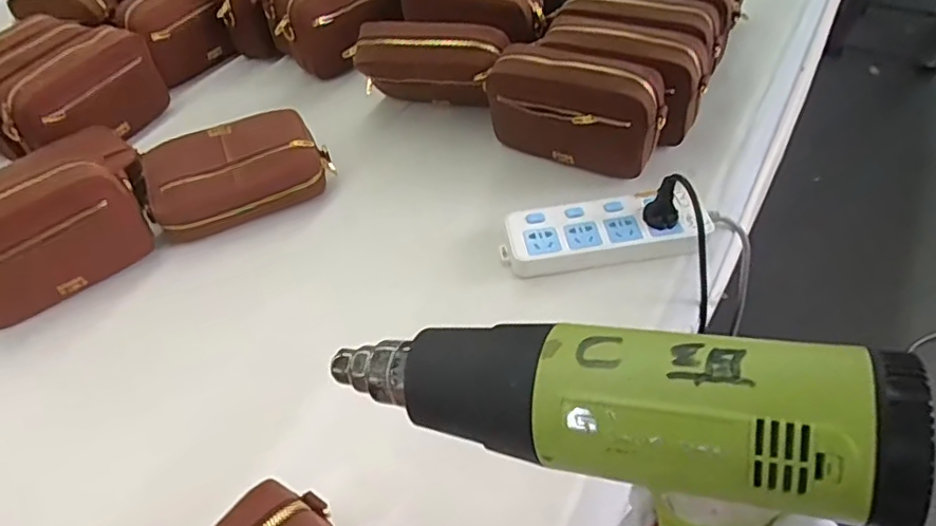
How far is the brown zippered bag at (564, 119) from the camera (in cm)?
69.3
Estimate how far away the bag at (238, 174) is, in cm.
73.1
